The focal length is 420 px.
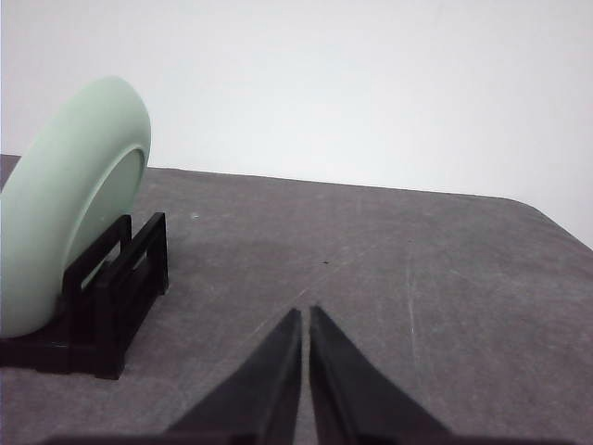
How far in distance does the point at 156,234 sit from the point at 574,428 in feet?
1.135

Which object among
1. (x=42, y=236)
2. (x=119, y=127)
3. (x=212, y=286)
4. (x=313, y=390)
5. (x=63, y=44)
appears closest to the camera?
(x=313, y=390)

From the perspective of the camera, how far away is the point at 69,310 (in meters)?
0.280

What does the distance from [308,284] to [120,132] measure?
9.07 inches

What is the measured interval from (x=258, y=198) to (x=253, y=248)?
0.513ft

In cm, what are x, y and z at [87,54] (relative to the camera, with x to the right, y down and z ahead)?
(-33.1, -25.5, 64.2)

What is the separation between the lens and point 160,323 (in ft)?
1.146

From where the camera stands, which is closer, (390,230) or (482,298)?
(482,298)

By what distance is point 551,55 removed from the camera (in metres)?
0.655

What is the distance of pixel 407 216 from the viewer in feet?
2.047

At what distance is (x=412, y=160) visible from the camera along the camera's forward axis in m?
0.724

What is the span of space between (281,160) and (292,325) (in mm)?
621

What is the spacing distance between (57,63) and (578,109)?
0.833 m

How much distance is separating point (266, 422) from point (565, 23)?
30.38 inches

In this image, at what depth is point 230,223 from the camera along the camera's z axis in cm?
53.6

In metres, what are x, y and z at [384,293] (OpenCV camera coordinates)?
(0.081, 0.073, 0.425)

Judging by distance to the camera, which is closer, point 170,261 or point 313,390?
point 313,390

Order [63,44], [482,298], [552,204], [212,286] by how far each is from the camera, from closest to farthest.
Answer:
[212,286]
[482,298]
[63,44]
[552,204]

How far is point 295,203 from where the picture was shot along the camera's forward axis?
0.624 m

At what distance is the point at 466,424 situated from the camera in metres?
0.286

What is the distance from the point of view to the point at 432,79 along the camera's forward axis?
0.669 metres

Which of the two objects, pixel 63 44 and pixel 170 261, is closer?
pixel 170 261

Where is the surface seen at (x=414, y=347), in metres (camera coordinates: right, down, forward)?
(0.093, 0.106, 0.354)
